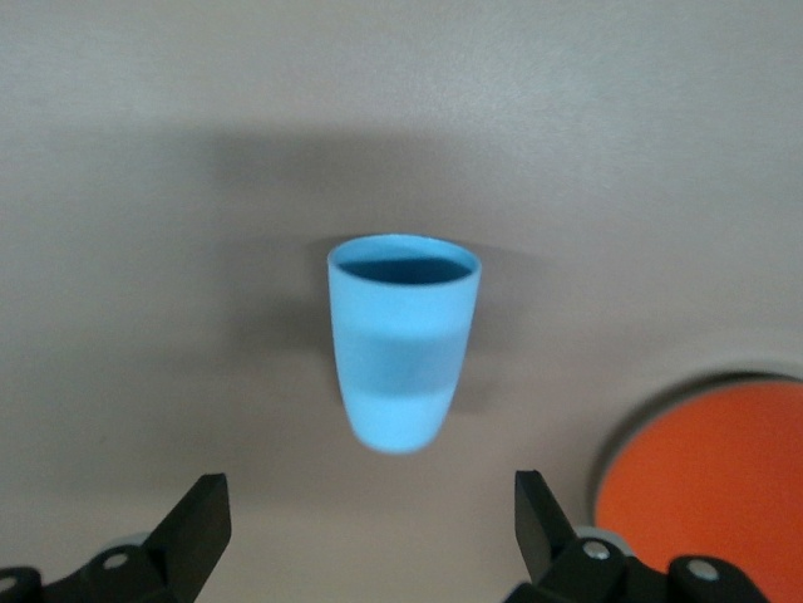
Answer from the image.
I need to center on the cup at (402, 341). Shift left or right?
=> Right
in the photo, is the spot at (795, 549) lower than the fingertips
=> Yes
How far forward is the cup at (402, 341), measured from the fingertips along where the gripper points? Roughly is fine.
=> 7 centimetres
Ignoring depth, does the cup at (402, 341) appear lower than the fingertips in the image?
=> No
